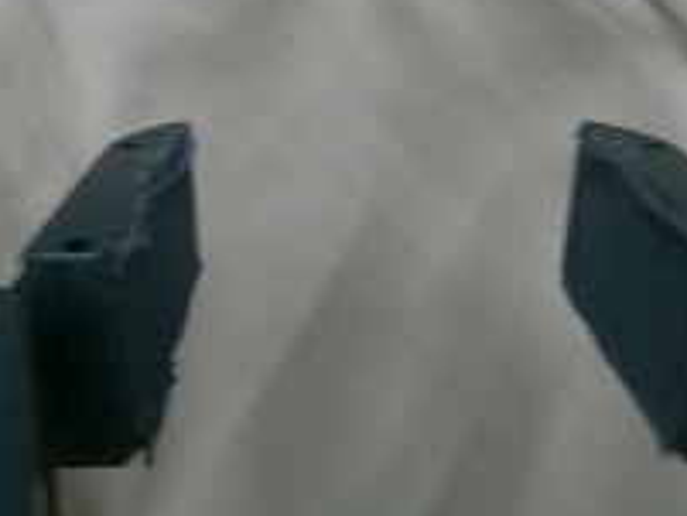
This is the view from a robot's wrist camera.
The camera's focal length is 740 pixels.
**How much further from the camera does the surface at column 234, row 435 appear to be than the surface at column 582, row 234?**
0.04 metres more distance.

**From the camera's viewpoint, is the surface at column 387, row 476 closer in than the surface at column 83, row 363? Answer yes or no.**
no

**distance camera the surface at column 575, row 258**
Roughly 0.11 metres.

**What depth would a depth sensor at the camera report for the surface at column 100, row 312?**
Maybe 0.08 metres.

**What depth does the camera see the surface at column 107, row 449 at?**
Maybe 0.08 metres.

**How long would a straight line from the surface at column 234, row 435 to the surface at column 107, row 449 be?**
0.07 metres or so.

